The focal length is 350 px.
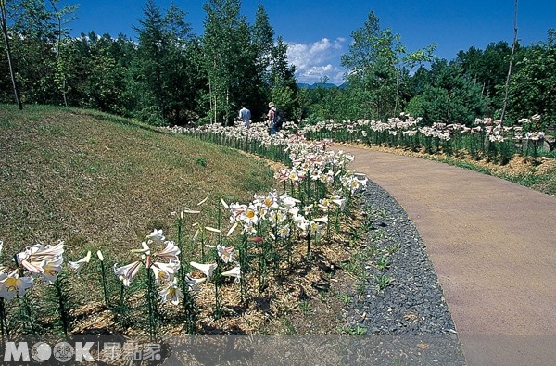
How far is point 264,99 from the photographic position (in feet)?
99.1

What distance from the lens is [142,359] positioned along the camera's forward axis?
2.05 metres

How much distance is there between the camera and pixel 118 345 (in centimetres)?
217

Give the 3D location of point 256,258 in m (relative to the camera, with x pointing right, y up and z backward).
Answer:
(-0.20, -0.70, -3.30)

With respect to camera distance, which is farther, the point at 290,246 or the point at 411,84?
the point at 411,84

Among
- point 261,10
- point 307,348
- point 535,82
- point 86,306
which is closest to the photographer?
point 307,348

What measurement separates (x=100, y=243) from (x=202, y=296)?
6.06ft

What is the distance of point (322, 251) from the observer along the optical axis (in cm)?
365

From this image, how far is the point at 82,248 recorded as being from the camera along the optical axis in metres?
3.83

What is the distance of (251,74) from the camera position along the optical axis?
28703 mm

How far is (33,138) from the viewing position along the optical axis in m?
6.34

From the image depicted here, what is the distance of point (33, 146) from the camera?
19.5ft

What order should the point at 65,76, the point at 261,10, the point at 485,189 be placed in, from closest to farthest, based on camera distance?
the point at 485,189 → the point at 65,76 → the point at 261,10

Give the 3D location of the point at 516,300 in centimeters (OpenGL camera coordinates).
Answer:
(187, -92, -277)

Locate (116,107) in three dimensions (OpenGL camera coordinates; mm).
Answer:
(-9444, 4384, -20594)

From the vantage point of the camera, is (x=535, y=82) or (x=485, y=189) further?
(x=535, y=82)

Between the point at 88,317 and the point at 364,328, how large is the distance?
195cm

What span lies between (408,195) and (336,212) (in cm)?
211

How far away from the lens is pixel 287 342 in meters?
2.33

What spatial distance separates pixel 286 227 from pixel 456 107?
11.1m

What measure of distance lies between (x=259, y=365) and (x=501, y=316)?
5.91 ft

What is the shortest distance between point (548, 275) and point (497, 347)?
137 centimetres
